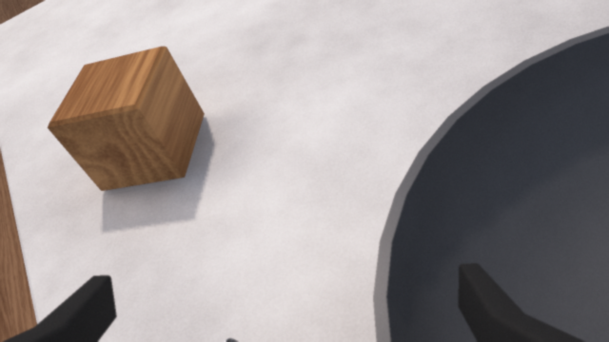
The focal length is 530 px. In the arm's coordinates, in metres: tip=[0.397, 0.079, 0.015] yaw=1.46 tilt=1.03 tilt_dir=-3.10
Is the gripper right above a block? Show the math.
Block: at (129, 120)
Spot straight below the gripper: below the picture
Error right in the picture ≈ -0.070 m
Error up in the picture ≈ 0.097 m
Picture right, in the arm's axes = (cos(yaw), sin(yaw)) = (cos(1.46), sin(1.46)) = (0.111, 0.994)
Picture up, in the arm's axes = (-sin(yaw), cos(yaw)) = (-0.994, 0.111)
Move = error right × picture right + error up × picture up = -0.070 × (0.111, 0.994) + 0.097 × (-0.994, 0.111) = (-0.104, -0.059) m
Target = tip + move = (0.397, 0.079) + (-0.104, -0.059) = (0.293, 0.020) m
Distance to move = √((-0.104)² + (-0.059)²) = 0.120 m
Lined up (within 0.02 m)? 0.120 ≥ 0.02, so no
